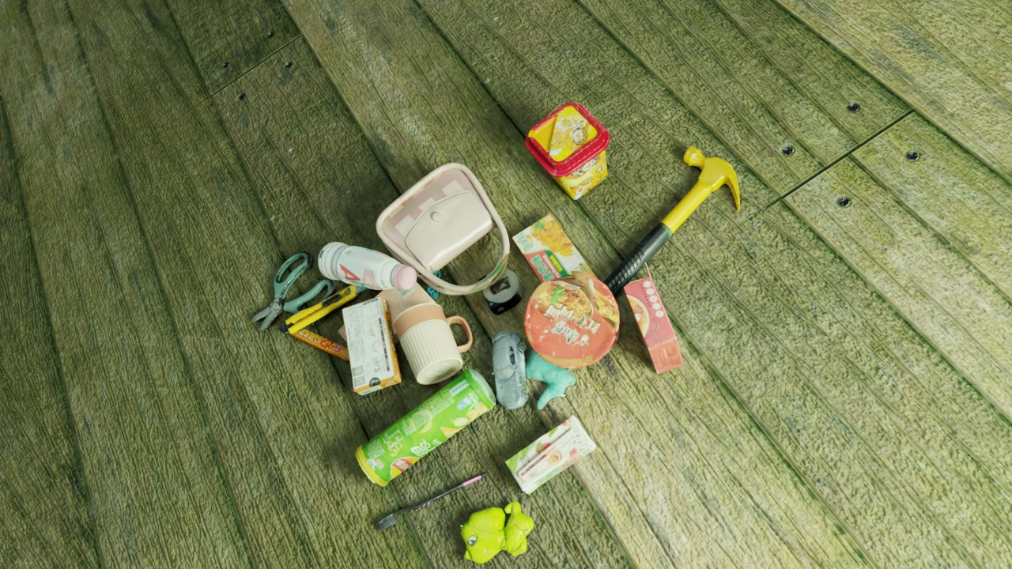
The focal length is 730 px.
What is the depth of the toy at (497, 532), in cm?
102.6
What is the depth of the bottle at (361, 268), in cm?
124.2
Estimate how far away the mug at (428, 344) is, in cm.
116.3
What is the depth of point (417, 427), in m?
1.067
